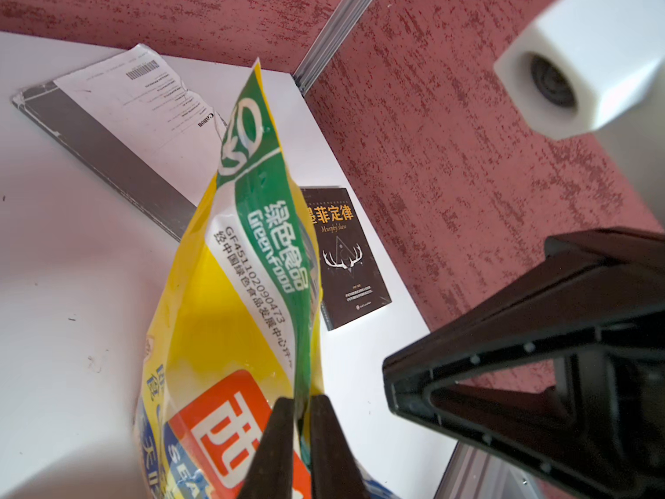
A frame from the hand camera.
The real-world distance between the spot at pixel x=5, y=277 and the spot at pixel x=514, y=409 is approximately 351 millimetres.
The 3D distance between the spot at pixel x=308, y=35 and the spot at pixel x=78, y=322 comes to 591 millimetres.
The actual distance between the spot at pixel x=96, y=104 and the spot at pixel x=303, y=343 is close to 384 millimetres.
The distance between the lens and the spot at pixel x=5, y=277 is 218 millimetres.
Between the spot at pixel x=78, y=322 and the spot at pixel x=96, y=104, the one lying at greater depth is the spot at pixel x=96, y=104.
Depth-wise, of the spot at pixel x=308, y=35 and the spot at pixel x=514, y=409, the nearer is the spot at pixel x=514, y=409.
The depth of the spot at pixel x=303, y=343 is 89 millimetres.
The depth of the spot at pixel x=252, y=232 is 98 millimetres.
